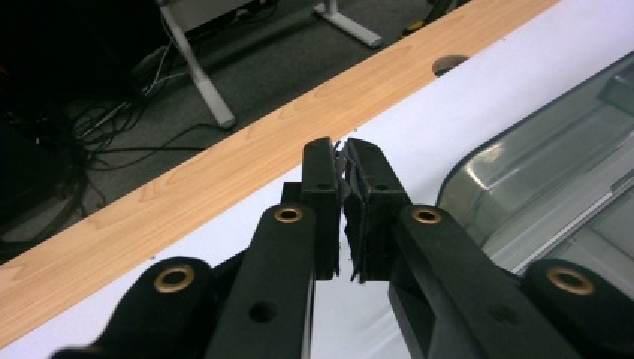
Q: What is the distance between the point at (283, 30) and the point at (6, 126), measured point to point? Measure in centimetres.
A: My estimate is 124.3 centimetres.
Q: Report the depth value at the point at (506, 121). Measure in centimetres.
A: Around 27.6 centimetres.
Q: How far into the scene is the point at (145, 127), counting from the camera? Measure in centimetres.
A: The depth is 140.7 centimetres.
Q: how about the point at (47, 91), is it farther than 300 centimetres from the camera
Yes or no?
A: No
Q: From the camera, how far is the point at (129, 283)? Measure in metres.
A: Somewhere near 0.240 metres.
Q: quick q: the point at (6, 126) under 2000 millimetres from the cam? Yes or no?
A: Yes
